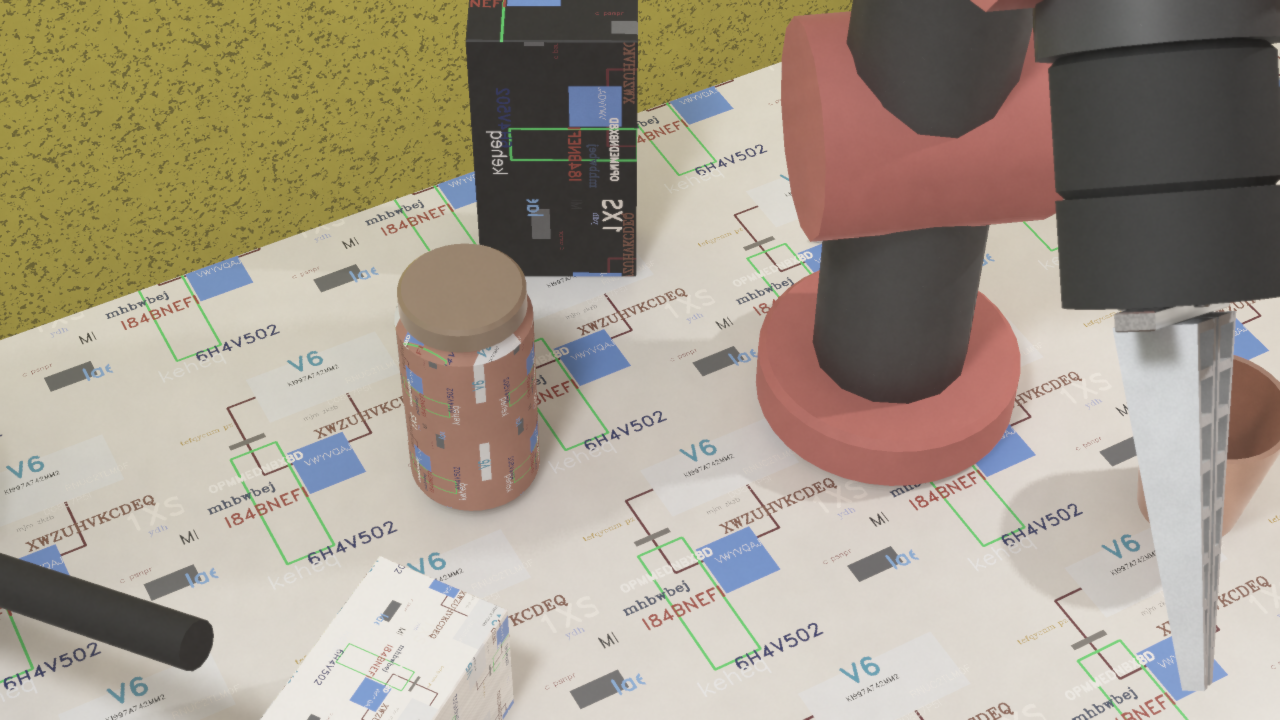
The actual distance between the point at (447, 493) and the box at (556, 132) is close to 20.0cm.
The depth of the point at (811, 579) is 106.0cm.
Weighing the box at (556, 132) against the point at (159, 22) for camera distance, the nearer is the box at (556, 132).
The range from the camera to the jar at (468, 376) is 100.6cm.
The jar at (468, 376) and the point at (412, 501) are 11.3cm apart.
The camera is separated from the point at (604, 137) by 112.4cm.
